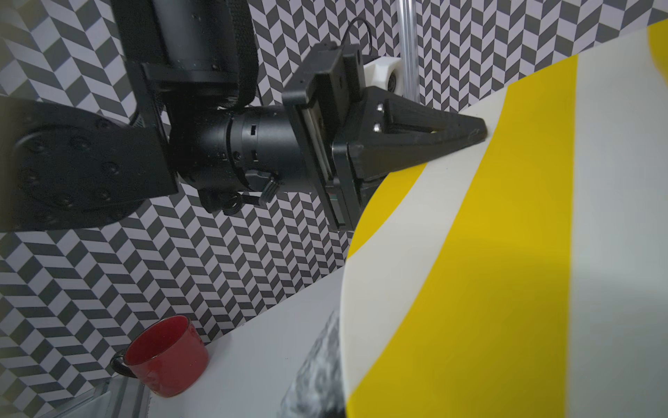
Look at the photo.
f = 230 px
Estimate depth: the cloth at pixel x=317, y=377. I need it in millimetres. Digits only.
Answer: 63
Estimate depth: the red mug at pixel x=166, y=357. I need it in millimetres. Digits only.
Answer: 353
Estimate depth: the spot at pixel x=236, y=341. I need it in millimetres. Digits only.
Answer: 450
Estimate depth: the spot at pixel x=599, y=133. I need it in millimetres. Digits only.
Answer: 87
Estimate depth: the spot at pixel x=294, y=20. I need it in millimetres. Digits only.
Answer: 433
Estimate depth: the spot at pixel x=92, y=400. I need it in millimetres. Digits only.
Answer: 387
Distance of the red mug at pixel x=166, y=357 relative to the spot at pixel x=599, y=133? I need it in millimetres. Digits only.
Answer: 505
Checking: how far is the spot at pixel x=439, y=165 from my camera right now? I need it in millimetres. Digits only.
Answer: 116
